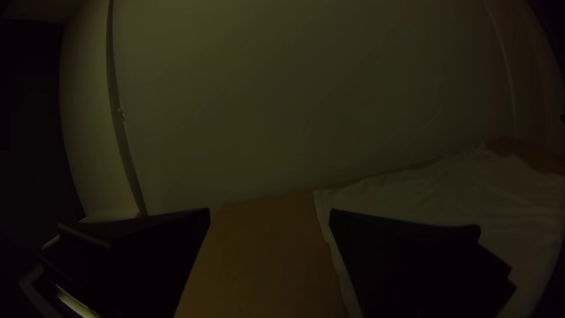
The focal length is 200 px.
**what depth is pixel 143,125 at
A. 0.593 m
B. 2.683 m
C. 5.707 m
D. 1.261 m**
A

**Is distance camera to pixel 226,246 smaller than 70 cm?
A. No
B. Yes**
B

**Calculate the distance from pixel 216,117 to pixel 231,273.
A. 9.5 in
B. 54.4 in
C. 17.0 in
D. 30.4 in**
C

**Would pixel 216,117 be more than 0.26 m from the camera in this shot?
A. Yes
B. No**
A

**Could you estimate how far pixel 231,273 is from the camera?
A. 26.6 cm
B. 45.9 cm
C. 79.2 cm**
A

